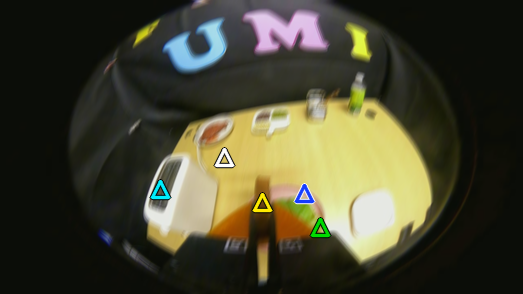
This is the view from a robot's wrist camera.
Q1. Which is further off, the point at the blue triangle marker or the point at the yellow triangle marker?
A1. The point at the blue triangle marker.

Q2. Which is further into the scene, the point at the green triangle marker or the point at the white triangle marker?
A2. The point at the white triangle marker.

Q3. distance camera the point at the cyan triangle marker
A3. ~22.8 cm.

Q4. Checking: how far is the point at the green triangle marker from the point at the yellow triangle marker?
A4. ~22.0 cm.

